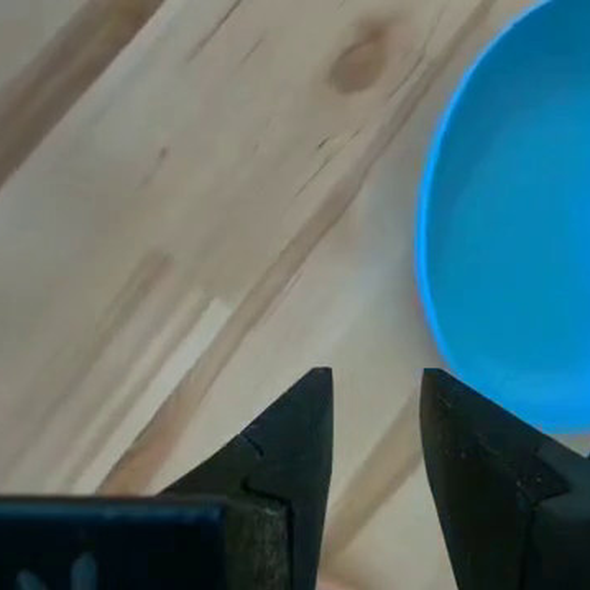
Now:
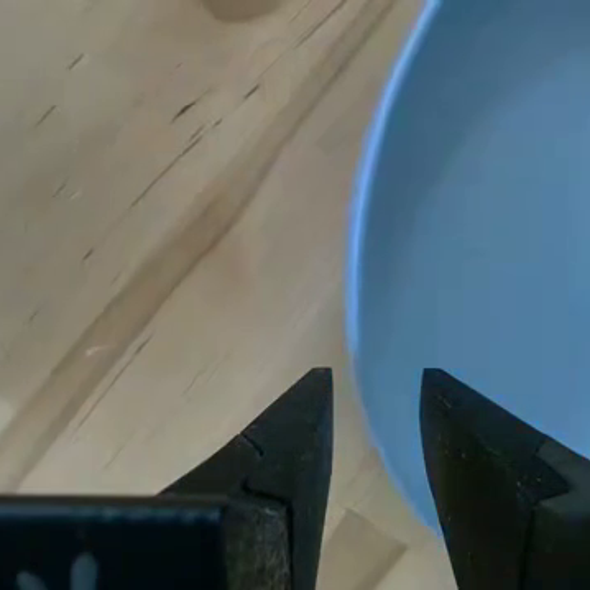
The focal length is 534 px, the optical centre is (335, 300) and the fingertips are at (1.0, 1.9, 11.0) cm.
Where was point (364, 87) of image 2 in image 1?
[421, 126]
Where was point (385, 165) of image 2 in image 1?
[436, 174]
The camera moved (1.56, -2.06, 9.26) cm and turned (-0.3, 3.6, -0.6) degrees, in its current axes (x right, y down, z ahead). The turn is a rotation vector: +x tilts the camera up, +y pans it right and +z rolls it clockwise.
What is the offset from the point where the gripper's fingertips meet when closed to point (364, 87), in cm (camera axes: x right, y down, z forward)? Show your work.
Same point in image 1: (421, 126)
Lens distortion: small
Without the rotation = (421, 126) rotated by (0.3, -3.6, 0.6) degrees = (389, 125)
Disparity in y = 125 - 87 = 38 px
Pixels from centre = 125 - 300 = -175 px
Depth = (focal length * move down - pixels from centre * move ahead) / disparity = (534 * (-2.06) - (-175) * 9.26) / 38 = (-1100.04 - (-1620.5)) / 38 = 520.46 / 38 = 13.7 cm
Right of the camera = (x - centre x) * depth / focal length = (364 - 335) * 13.7 / 534 = 0.7 cm
Down from the camera = (y - centre y) * depth / focal length = (87 - 300) * 13.7 / 534 = -5.5 cm
From the fingertips = (right, down, depth) - fingertips = (0.7, -5.5, 13.7) - (1.0, 1.9, 11.0) = (-0.3, -7.4, 2.7) cm
Between the fingers? no
